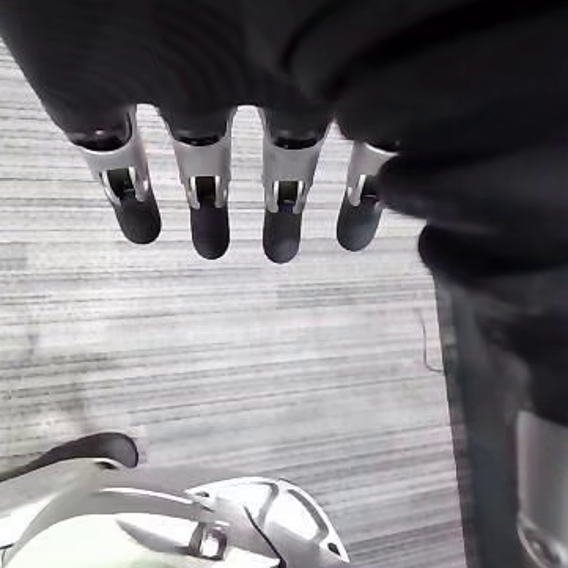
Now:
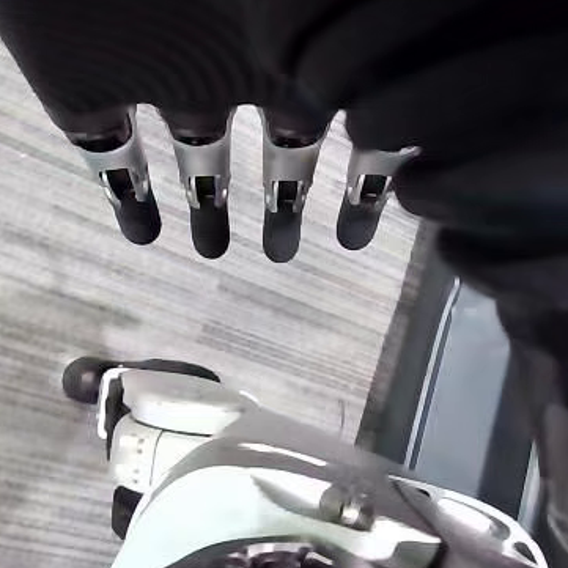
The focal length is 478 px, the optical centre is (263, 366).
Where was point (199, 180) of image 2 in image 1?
on the gripper
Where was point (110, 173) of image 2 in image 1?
on the gripper
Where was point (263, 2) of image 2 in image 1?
on the gripper
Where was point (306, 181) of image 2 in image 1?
on the gripper
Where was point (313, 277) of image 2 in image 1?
hidden
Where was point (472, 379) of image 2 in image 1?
hidden
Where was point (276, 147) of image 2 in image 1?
on the gripper
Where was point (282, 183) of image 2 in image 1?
on the gripper
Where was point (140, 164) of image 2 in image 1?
on the gripper
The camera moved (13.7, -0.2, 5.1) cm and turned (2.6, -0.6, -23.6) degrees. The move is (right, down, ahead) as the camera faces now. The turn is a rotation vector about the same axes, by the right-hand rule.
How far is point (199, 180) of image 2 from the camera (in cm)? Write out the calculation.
Match in image 1: it moves with the camera, so can't triangulate
Depth ≈ 15.4 cm
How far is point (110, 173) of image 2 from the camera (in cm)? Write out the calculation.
Match in image 1: it moves with the camera, so can't triangulate
Depth ≈ 13.8 cm
